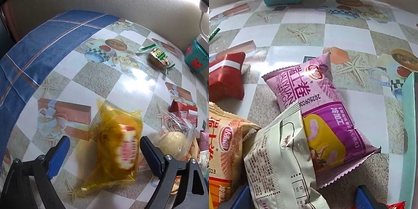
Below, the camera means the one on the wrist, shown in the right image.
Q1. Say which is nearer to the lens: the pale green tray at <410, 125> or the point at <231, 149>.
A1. Looks like the point at <231, 149>.

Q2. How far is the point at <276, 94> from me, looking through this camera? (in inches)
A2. It's 5.1 in away.

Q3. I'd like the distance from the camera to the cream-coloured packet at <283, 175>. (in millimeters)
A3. About 83 mm.

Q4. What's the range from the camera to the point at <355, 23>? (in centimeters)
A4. Around 22.8 cm.

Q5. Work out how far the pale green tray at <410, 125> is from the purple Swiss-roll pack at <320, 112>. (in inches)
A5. About 3.1 in, straight-line.

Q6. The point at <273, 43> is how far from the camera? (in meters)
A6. Close to 0.199 m.

